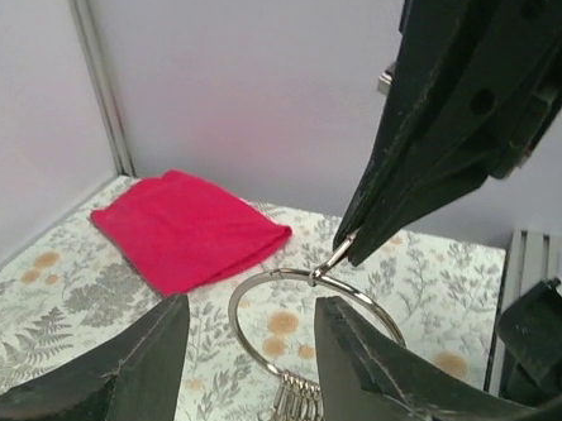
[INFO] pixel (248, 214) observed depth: 31.8 inches.
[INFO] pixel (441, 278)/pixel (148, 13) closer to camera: Pixel (441, 278).
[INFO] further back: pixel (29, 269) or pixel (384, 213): Pixel (29, 269).
